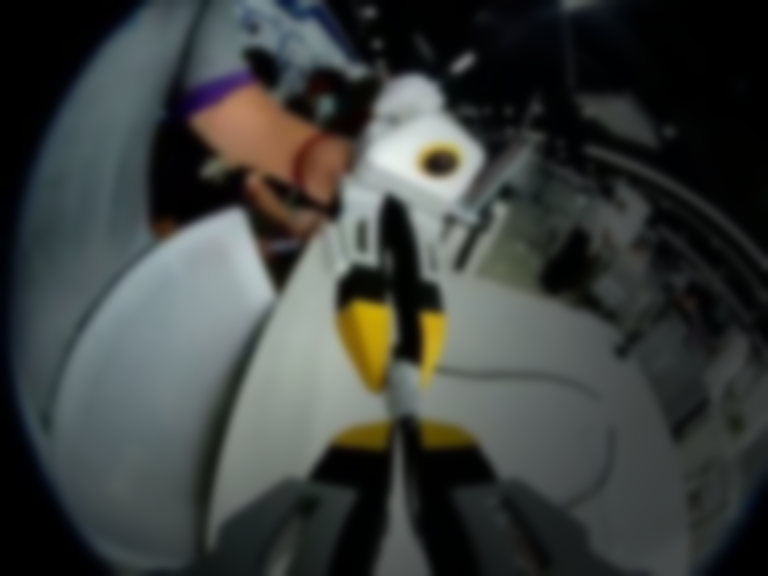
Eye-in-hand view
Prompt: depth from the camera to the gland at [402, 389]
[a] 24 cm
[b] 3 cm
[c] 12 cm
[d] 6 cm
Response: [c] 12 cm

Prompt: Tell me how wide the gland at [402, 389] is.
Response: 2 cm

